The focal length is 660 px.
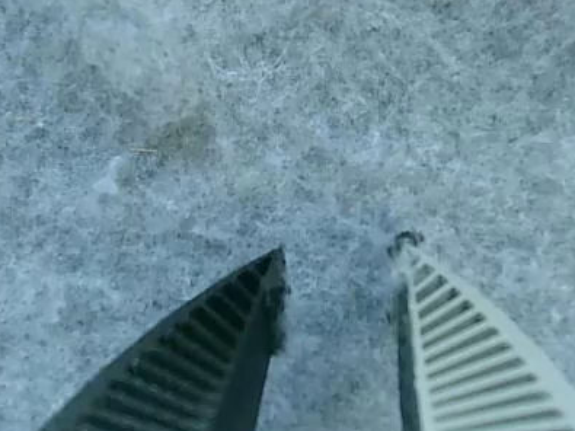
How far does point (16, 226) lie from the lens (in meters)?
0.15

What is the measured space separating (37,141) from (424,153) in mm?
85

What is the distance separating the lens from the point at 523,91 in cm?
12.4

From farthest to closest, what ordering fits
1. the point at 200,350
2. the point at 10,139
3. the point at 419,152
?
the point at 10,139 > the point at 419,152 > the point at 200,350

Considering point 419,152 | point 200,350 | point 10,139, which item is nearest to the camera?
point 200,350

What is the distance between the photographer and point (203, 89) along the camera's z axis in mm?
139

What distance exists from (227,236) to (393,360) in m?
0.04

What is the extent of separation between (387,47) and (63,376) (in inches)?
3.85

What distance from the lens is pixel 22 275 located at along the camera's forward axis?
14.8 cm

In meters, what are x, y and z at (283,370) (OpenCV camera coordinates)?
(-0.001, 0.031, 0.135)

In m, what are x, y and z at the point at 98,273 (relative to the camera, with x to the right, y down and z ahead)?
(-0.041, 0.012, 0.144)

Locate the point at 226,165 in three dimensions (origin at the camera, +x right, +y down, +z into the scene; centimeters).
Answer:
(-1.3, -1.1, 13.8)

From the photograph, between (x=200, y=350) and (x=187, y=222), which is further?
(x=187, y=222)

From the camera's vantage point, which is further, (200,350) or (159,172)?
(159,172)

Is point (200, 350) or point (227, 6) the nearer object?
point (200, 350)

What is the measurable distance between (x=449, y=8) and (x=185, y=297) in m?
0.08

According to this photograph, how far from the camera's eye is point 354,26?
132mm

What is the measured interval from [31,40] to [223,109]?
0.05 metres

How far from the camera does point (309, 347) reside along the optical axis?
134 millimetres

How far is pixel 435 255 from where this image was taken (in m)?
0.13

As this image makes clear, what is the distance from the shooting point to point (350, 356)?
132 mm

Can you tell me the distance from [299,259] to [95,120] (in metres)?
0.05

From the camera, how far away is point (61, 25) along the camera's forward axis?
0.15m
